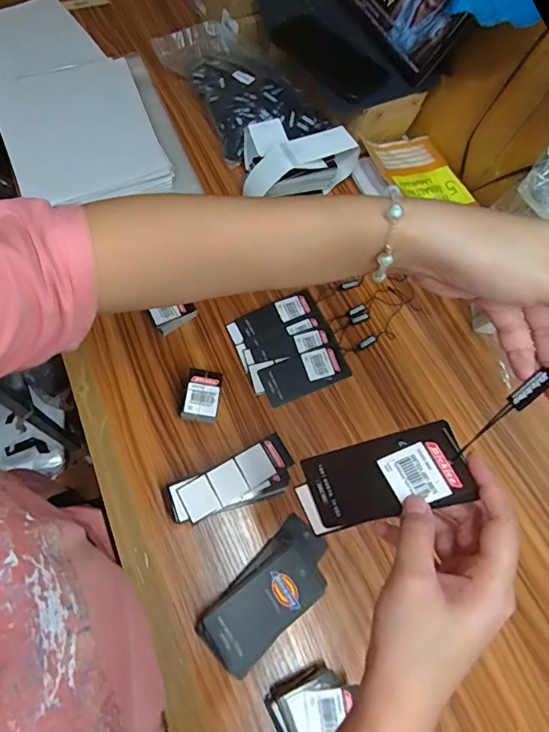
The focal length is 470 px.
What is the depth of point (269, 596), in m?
0.44
